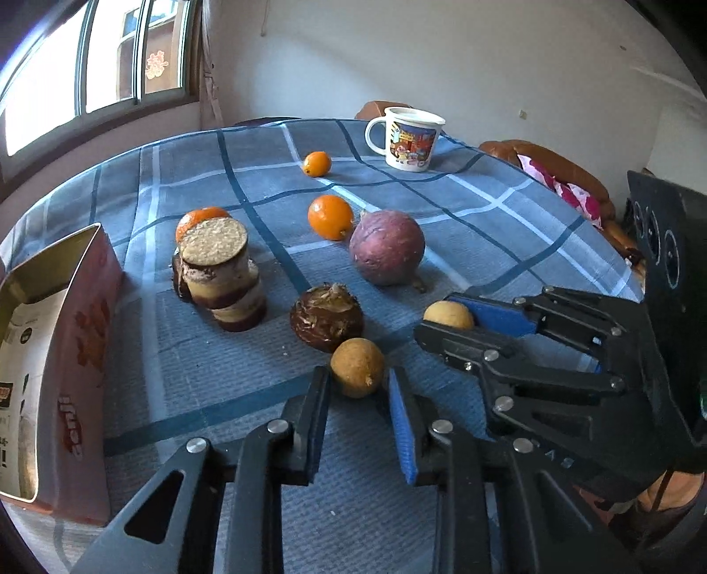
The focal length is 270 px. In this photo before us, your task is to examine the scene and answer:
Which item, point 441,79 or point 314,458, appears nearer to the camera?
point 314,458

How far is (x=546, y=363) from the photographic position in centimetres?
14.9

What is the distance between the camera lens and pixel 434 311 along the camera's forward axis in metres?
0.144

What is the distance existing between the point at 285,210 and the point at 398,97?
241.4cm

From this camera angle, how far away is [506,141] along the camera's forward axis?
6.410 feet

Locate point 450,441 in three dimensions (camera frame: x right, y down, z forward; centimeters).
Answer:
(2.8, 4.1, 6.9)

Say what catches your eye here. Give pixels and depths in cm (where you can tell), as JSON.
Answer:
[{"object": "printed white mug", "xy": [409, 138], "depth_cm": 34.9}, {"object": "dark brown fruit", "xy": [327, 318], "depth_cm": 13.1}, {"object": "purple passion fruit", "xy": [387, 253], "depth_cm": 15.2}, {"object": "open pink tin", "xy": [53, 353]}]

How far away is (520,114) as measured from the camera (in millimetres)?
1833

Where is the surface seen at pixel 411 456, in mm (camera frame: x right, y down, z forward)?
(16, 45, 70)

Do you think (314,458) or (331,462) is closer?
(314,458)

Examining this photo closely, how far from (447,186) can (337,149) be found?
0.184m

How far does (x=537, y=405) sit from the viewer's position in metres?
0.078

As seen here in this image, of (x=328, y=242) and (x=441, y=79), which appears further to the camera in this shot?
(x=441, y=79)

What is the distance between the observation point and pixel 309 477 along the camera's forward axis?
0.066 metres

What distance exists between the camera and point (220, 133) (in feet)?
1.031

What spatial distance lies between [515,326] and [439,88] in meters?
2.621

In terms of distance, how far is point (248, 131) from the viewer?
0.334 meters

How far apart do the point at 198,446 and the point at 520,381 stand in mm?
114
